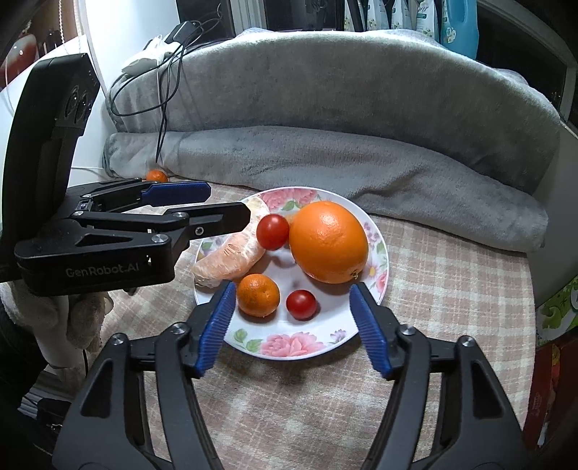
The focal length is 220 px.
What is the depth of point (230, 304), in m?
0.104
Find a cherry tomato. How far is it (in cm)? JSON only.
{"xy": [301, 304], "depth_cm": 17.2}
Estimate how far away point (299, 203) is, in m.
0.246
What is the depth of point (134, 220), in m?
0.085
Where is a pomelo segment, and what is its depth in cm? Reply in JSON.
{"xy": [231, 260], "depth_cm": 19.3}
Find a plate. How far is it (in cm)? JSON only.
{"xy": [289, 347], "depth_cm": 14.8}
